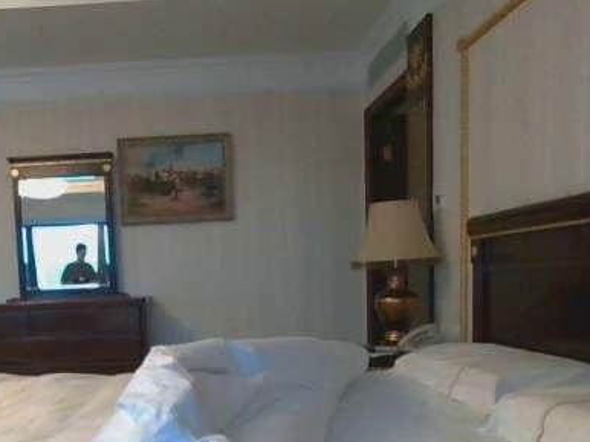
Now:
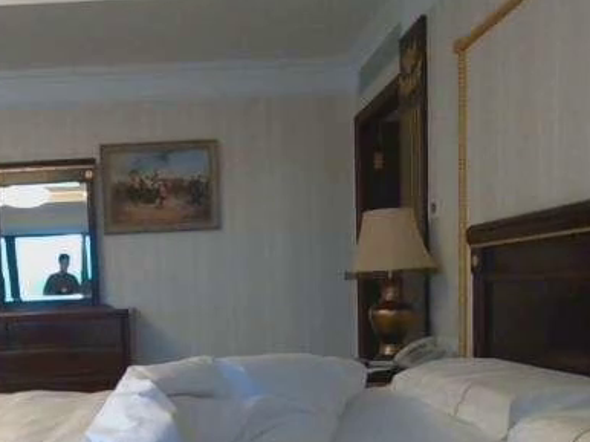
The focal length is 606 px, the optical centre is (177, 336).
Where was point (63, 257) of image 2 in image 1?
[80, 247]
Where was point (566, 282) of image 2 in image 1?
[556, 271]
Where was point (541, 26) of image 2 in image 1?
[537, 29]
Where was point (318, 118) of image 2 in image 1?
[329, 111]
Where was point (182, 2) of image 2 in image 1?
[197, 2]
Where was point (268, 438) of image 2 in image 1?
[273, 409]
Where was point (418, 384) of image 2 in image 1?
[417, 367]
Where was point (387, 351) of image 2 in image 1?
[392, 337]
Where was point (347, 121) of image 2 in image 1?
[358, 114]
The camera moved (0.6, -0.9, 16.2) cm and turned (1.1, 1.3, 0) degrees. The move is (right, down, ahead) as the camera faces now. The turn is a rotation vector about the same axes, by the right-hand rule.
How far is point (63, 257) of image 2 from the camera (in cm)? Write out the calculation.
Same point in image 1: (80, 247)
Lens distortion: small
Corrected for the turn = (80, 247) rotated by (-1.1, -1.3, 0) degrees = (66, 259)
Disparity in x = 66 - 63 = 3 px, too small to triangulate
Estimated depth ≈ 410.3 cm
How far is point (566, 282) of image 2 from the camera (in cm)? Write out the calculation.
Same point in image 1: (556, 271)
Lens distortion: small
Corrected for the turn = (556, 271) rotated by (-1.1, -1.3, 0) degrees = (536, 284)
Disparity in x = 536 - 566 = -30 px
Pixels from centre = 536 - 177 = 359 px
Depth = (focal length · move right - pixels from centre · move ahead) / disparity = (606 · 0.6 - 359 · 16.2) / (-30) = (363.6 - 5815.8) / (-30) = -5452.2 / (-30) = 181.7 cm
